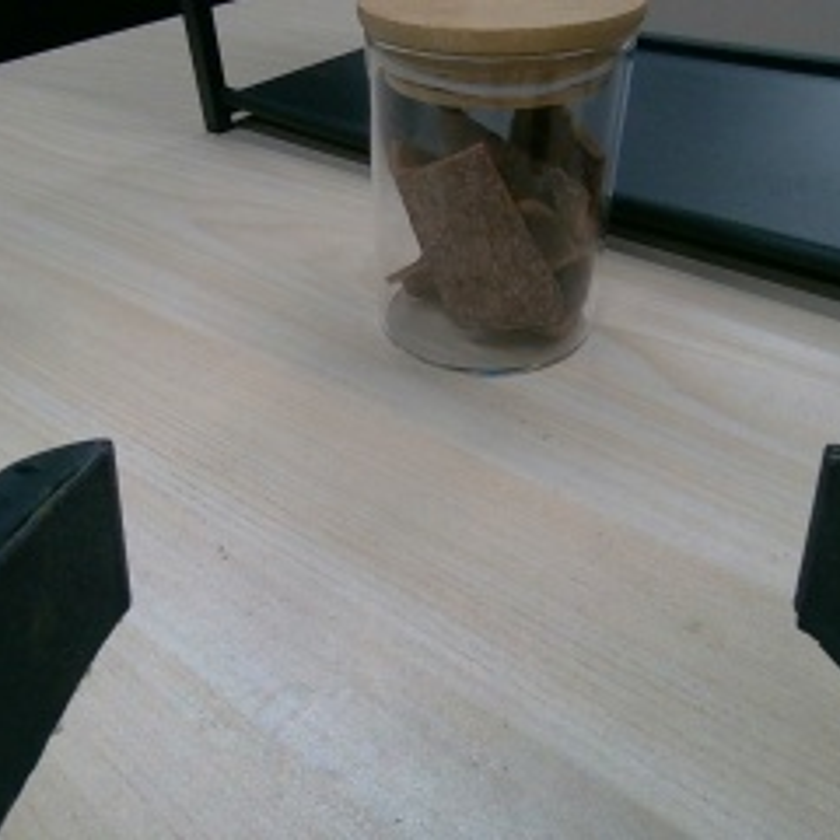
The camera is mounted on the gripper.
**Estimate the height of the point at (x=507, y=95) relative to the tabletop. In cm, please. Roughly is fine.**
7 centimeters

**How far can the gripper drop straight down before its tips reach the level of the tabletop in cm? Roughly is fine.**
5 centimeters

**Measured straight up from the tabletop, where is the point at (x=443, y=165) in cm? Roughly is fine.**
6 centimeters

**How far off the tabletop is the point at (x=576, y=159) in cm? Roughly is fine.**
6 centimeters

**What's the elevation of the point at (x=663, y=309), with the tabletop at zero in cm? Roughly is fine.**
0 centimeters

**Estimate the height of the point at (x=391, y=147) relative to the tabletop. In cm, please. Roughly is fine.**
6 centimeters

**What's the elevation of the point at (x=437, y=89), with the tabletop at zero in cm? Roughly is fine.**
7 centimeters

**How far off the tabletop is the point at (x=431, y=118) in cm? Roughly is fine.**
7 centimeters

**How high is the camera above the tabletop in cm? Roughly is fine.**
13 centimeters

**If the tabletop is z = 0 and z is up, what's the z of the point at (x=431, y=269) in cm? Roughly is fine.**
3 centimeters

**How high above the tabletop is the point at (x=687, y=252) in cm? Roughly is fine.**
0 centimeters

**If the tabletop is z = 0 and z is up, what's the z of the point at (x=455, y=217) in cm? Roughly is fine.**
4 centimeters

